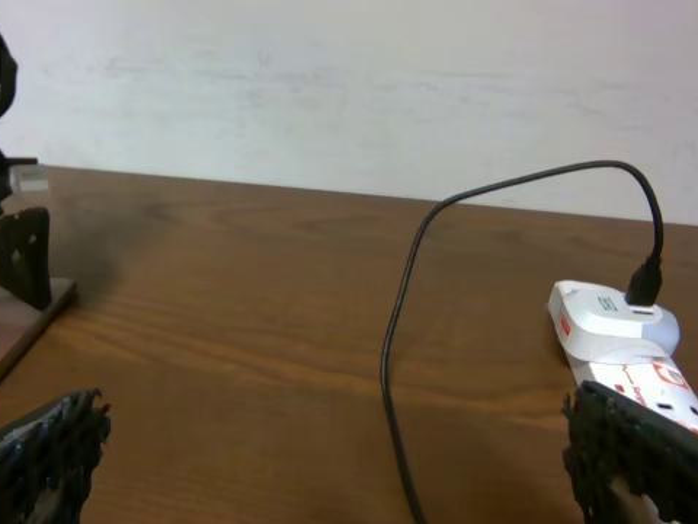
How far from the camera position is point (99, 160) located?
0.660 meters

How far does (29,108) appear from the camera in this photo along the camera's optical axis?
63.3 cm

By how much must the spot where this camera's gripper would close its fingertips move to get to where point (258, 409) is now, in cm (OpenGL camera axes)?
(-5.6, -6.5, -22.0)

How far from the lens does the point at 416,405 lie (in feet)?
1.065

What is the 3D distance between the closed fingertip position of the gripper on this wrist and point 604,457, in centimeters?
5.0

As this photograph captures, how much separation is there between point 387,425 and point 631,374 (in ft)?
0.540

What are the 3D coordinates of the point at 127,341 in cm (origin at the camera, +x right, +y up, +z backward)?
(-17.7, -6.3, -36.6)

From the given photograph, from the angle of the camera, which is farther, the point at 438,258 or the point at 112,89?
the point at 112,89

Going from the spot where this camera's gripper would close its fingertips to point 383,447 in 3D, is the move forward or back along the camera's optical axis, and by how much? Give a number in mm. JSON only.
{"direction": "forward", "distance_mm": 200}

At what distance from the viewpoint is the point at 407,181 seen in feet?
2.024

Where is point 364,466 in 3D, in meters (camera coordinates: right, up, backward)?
(0.009, -0.122, -0.282)

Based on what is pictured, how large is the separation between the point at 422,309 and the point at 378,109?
0.910 feet

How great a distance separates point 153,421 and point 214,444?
4.7 centimetres

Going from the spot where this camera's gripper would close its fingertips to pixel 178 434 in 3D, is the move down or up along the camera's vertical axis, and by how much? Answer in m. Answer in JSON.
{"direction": "down", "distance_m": 0.075}

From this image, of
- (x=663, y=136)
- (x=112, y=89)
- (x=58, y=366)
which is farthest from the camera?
(x=112, y=89)

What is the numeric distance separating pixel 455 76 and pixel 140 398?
468mm

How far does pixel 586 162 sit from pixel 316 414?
45.9cm

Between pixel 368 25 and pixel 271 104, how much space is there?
0.488 feet

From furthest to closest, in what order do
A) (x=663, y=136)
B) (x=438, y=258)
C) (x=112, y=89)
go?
(x=112, y=89) > (x=663, y=136) > (x=438, y=258)

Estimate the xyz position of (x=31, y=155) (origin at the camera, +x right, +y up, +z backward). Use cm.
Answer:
(-47.2, 15.9, -67.0)

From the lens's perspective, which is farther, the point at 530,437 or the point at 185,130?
the point at 185,130

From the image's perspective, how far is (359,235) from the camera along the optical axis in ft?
1.747

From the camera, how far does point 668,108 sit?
53.8 cm

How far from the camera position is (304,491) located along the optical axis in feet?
0.874

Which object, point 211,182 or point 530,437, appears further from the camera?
point 211,182

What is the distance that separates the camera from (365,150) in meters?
0.603

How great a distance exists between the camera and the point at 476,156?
59.1 cm
